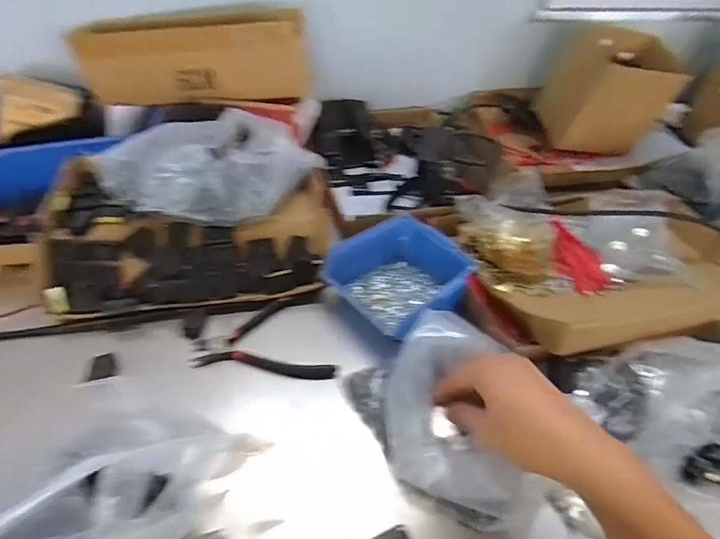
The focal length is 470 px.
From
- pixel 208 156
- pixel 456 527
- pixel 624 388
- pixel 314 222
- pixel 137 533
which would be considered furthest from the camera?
pixel 314 222

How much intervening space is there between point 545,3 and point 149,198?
2.355ft

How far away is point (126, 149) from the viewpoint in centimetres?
49.3

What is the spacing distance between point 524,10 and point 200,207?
2.159 ft

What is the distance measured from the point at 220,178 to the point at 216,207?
0.033 meters

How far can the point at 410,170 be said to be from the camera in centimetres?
74.9

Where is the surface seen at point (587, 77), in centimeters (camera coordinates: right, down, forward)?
(34.6, -29.3, 70.8)

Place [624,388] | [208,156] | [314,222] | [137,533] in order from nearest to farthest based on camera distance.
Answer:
[137,533] < [624,388] < [208,156] < [314,222]

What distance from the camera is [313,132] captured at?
2.438 ft

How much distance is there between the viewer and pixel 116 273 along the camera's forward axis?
0.534 metres

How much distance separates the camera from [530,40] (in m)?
0.811

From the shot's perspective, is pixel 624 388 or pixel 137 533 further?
pixel 624 388

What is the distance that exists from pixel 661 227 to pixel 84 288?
736 mm

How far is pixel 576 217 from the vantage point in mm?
678

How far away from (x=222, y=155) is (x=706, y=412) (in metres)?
0.524

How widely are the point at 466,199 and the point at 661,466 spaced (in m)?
0.355

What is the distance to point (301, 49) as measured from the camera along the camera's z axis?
65.3 cm

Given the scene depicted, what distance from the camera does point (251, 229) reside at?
1.804ft

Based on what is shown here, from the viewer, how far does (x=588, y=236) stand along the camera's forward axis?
0.675 meters

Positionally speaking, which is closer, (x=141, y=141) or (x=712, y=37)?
(x=141, y=141)

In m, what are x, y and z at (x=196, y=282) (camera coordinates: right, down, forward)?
(-0.188, 0.015, 0.536)

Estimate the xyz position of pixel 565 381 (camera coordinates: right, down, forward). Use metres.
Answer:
(0.214, 0.117, 0.485)
